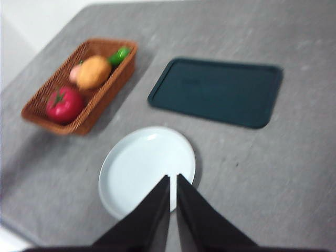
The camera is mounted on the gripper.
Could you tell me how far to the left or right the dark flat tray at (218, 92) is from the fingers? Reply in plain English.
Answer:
It's 98 millimetres right.
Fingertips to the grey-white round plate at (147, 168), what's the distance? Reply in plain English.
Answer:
approx 334 millimetres
